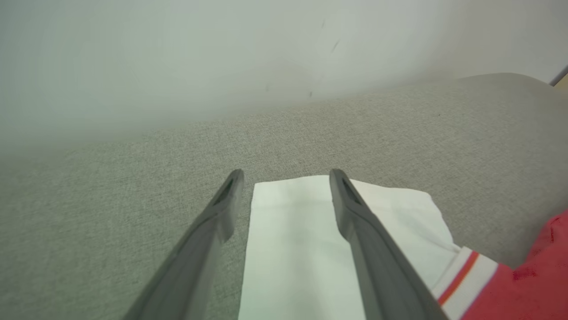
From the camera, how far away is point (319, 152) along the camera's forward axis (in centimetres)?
18.9

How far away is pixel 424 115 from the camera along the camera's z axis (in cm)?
25.8

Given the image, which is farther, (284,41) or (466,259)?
(284,41)

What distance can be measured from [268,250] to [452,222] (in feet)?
0.45

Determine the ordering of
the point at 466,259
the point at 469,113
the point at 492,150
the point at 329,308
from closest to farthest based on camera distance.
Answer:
the point at 329,308, the point at 466,259, the point at 492,150, the point at 469,113

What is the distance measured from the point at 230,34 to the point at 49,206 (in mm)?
251

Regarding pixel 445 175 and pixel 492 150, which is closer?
pixel 445 175

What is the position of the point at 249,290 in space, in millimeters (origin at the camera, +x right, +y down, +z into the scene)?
(-18, 62, 110)

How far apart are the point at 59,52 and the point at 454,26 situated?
24.79 inches

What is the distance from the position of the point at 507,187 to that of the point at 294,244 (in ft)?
0.68

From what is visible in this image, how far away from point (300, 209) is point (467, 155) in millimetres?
189

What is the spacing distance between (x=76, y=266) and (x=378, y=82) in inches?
19.36

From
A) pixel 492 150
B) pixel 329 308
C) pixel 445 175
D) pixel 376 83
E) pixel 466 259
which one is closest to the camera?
pixel 329 308

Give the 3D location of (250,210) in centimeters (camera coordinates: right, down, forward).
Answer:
(-2.3, 2.6, 14.0)

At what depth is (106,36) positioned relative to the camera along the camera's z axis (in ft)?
0.70

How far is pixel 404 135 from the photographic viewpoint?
0.22 metres

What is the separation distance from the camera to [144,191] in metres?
0.14

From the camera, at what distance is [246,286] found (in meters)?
0.11

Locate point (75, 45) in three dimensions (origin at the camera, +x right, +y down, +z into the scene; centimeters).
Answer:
(-21.7, -13.0, 20.5)

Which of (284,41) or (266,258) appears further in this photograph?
(284,41)

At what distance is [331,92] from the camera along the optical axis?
39.9 centimetres

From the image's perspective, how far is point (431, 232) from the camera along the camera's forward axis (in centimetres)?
14.3

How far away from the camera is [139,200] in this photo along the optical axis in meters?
0.14
